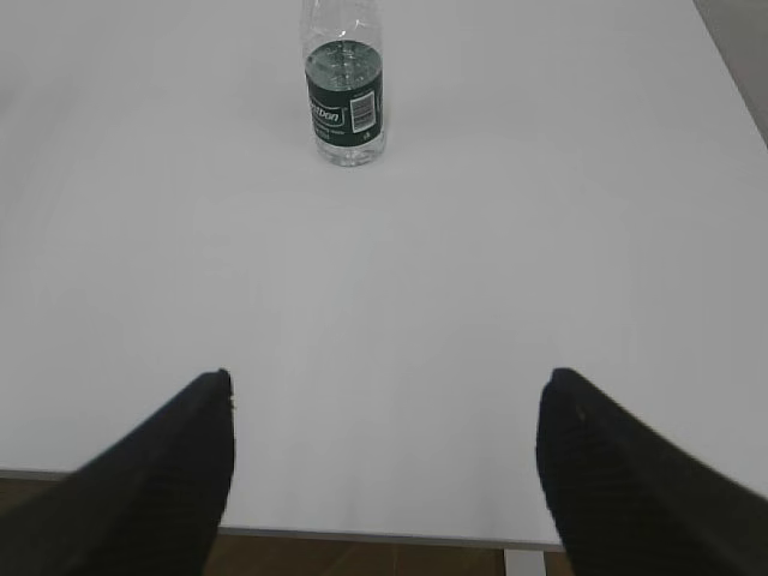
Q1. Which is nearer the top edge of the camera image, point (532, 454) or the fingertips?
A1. The fingertips are nearer the top of the camera image than point (532, 454).

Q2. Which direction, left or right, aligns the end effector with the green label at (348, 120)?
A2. Left.

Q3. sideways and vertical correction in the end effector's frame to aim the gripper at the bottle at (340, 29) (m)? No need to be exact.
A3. Move 0.02 metres left and 0.05 metres up.

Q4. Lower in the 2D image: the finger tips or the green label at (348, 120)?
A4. In the 2D image, the finger tips appear lower than the green label at (348, 120).

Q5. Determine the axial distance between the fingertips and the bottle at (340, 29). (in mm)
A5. Roughly 334 millimetres.

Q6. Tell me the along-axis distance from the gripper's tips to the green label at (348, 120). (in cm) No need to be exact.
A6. 36 centimetres.

